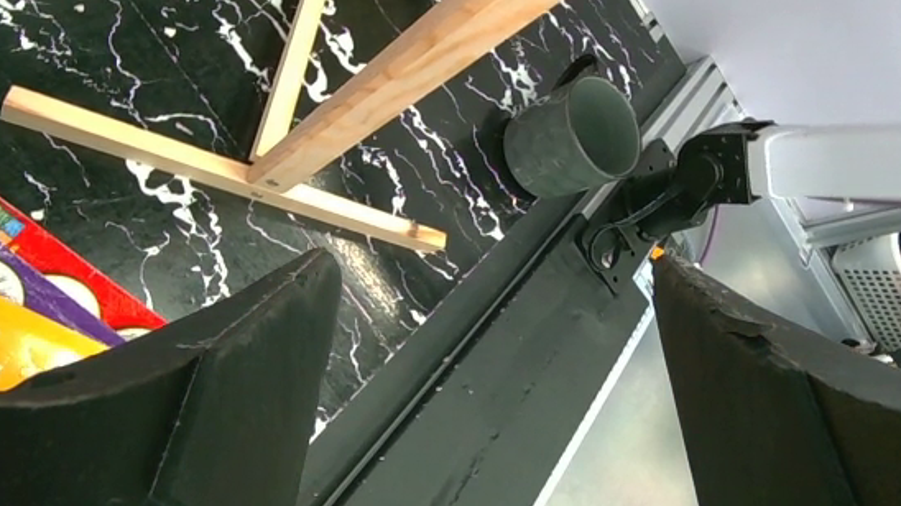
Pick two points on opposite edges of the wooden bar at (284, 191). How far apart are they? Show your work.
Real size ≈ 27.0 cm
Edge pixels: (3, 101), (445, 243)
Apparent size = √((445 − 3)² + (243 − 101)²) = 464 px
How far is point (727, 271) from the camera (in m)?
0.74
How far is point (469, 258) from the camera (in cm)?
51.0
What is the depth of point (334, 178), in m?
0.45
